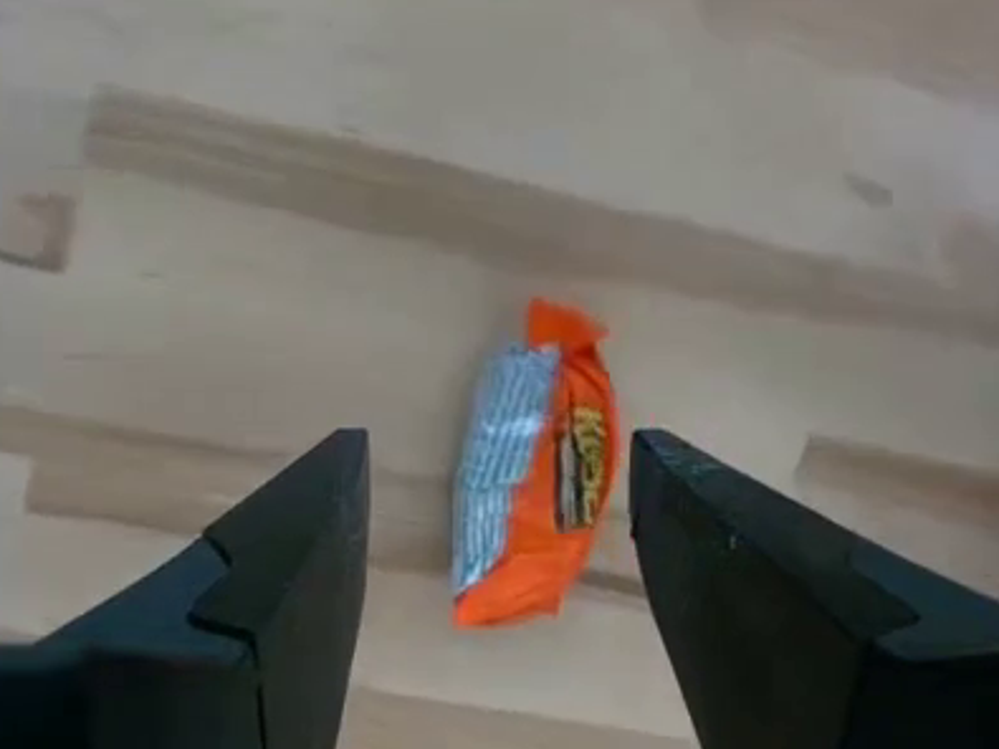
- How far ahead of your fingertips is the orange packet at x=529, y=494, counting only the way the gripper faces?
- 67 millimeters.
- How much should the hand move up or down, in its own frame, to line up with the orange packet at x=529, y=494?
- Down 43 millimeters.
